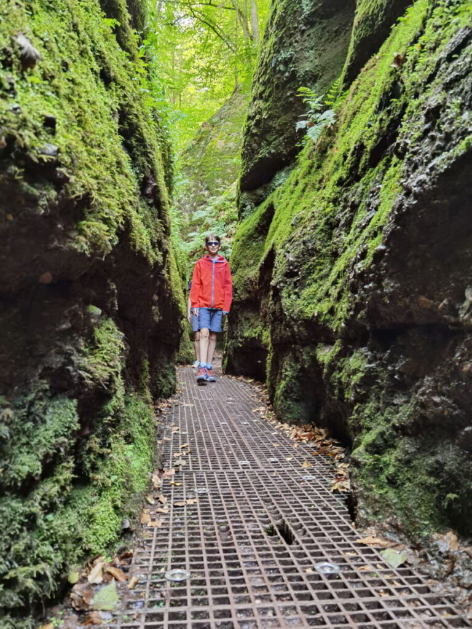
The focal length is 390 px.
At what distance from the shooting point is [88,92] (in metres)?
2.59

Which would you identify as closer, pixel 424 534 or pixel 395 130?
pixel 424 534

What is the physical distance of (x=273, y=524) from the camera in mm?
2678

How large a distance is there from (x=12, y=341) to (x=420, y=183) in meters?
2.46

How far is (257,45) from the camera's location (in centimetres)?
1306

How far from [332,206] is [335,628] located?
4055mm

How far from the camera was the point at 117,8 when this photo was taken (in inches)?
159

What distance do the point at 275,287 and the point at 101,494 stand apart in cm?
406

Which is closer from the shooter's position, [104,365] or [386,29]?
[104,365]

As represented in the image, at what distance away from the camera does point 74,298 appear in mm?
2289

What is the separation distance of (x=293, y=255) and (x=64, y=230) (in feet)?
12.4

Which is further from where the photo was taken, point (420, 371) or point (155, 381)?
point (155, 381)

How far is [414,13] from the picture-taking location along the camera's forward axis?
3.71m

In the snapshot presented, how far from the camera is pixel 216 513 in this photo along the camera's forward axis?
2.85 m

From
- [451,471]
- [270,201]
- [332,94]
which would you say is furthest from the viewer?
[270,201]

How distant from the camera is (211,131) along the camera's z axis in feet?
67.6

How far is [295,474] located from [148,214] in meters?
2.90

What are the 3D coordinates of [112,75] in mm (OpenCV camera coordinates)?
(-1052, -2039, 3359)

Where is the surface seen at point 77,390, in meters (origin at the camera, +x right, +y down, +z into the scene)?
(-0.90, 0.43, 2.25)

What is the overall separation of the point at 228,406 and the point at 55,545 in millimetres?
4368

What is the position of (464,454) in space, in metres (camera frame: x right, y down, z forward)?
(1.29, 0.79, 2.22)

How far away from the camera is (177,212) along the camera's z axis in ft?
37.7

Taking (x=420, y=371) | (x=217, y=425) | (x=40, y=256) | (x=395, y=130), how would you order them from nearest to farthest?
1. (x=40, y=256)
2. (x=420, y=371)
3. (x=395, y=130)
4. (x=217, y=425)
